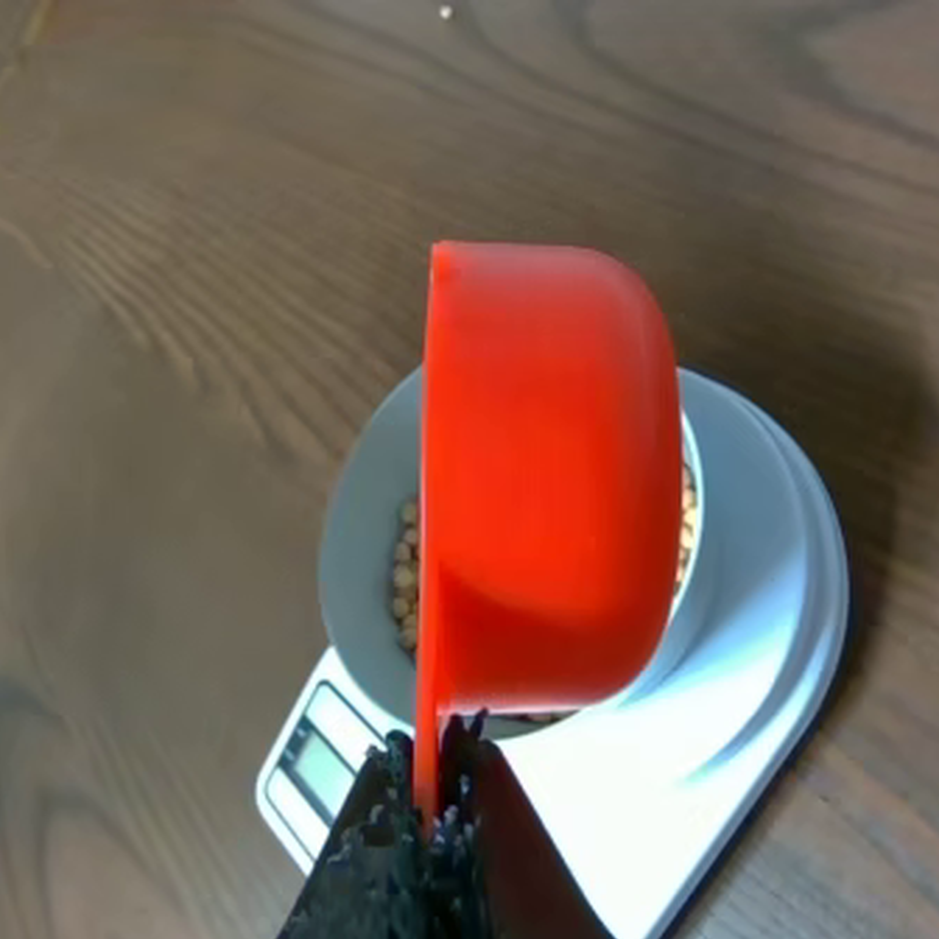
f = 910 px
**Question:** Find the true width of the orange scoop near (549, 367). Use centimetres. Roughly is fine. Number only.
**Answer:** 3

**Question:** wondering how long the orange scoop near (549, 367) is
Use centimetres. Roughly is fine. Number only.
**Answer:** 5

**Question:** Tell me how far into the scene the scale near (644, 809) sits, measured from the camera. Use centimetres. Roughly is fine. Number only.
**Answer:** 26

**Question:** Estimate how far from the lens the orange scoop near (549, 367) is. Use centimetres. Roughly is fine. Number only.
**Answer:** 10

